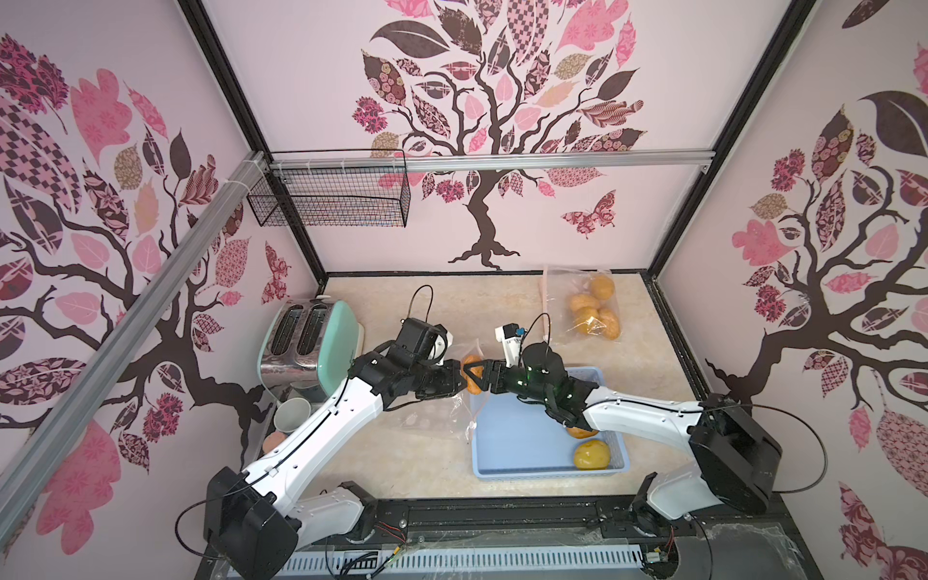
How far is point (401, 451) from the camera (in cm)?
85.6
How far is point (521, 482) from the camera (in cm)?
80.7
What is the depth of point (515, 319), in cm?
111.1
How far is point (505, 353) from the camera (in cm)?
73.3
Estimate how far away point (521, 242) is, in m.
1.204
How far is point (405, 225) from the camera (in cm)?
89.0
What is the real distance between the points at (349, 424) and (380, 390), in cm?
5.9
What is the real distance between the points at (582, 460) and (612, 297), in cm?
46.7
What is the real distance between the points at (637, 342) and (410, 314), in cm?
75.0
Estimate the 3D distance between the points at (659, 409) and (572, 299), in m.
0.570
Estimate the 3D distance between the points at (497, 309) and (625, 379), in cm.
42.6
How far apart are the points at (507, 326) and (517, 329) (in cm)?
2.5
